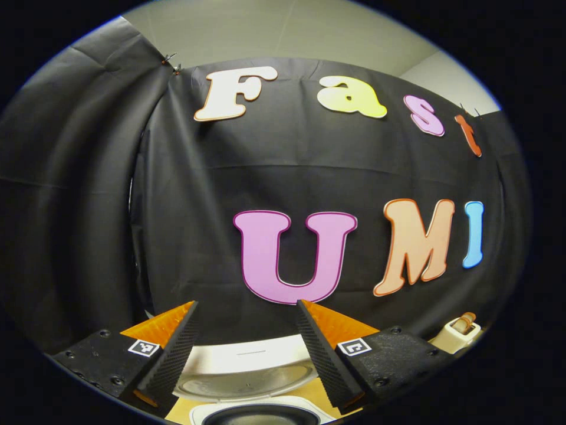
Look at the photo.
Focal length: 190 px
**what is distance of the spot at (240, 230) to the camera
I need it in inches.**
19.6 in

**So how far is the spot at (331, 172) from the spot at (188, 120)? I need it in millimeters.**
498 mm

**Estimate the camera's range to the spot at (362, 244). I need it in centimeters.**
47.9 cm

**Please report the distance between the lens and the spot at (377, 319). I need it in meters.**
0.466 m

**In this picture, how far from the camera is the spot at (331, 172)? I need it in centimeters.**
49.3 cm

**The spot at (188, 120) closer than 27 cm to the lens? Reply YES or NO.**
NO

